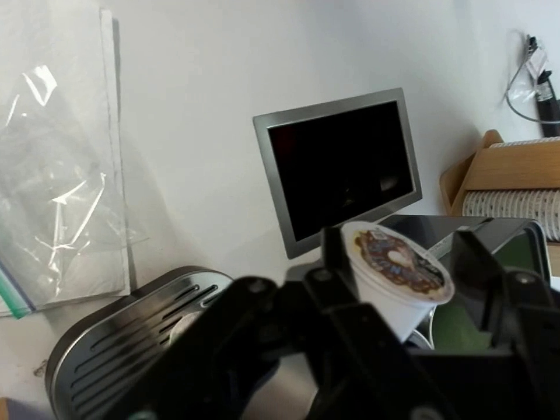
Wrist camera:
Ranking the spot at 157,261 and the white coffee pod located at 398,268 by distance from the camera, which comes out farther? spot at 157,261
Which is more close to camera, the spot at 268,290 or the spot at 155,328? spot at 268,290
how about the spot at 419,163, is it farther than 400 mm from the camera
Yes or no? Yes.
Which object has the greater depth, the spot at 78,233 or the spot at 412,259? spot at 78,233
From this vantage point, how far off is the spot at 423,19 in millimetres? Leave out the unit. 699
